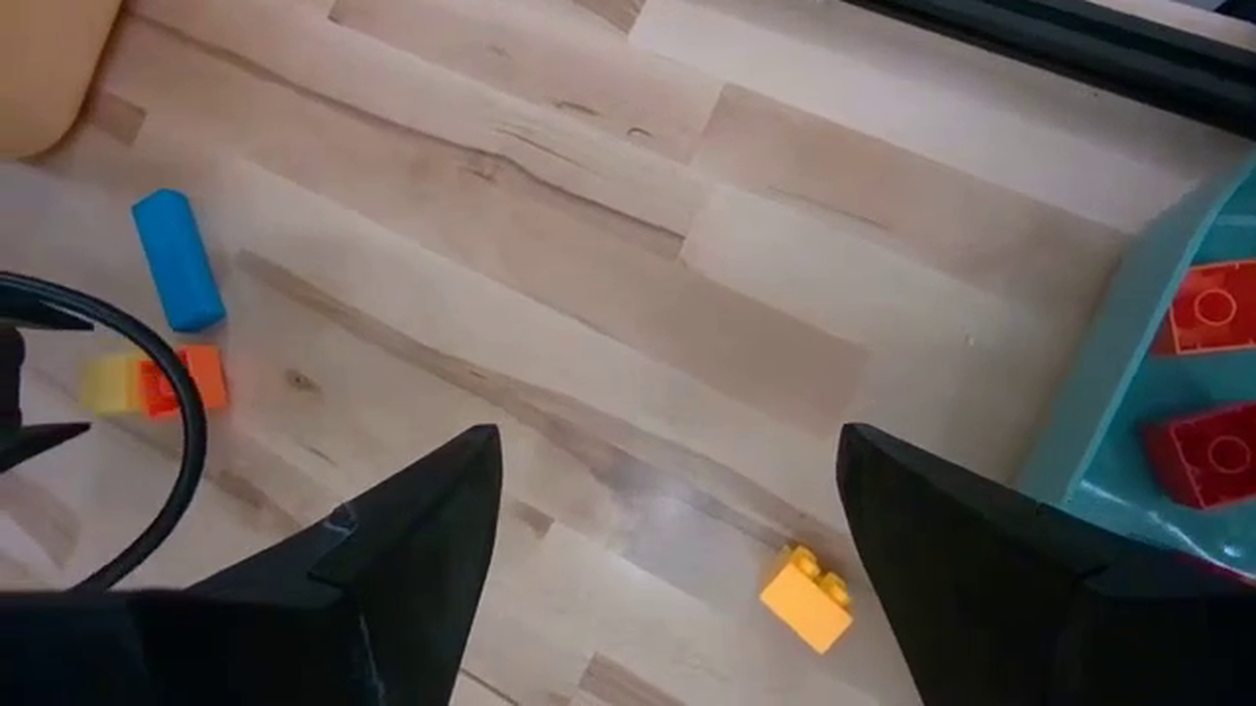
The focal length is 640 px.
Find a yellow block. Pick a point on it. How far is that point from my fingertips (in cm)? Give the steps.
Where the fingertips would meet: at (687, 457), depth ≈ 10.9 cm
Yellow block: at (805, 597), depth ≈ 24.6 cm
Forward = object depth − fingertip depth = 24.6 − 10.9 = 13.7 cm
Right of the fingertips ≈ 5.9 cm
Down from the fingertips ≈ 7.8 cm
Straight-line distance = √(forward² + right² + down²) = √(13.7² + 5.9² + 7.8²) = 16.8 cm
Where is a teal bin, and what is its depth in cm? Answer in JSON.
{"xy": [1074, 471], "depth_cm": 19.4}
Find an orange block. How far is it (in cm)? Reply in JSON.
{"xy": [199, 355], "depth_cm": 33.0}
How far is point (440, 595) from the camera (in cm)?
7.8
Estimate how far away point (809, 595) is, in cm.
24.6
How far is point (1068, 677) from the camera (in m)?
0.06
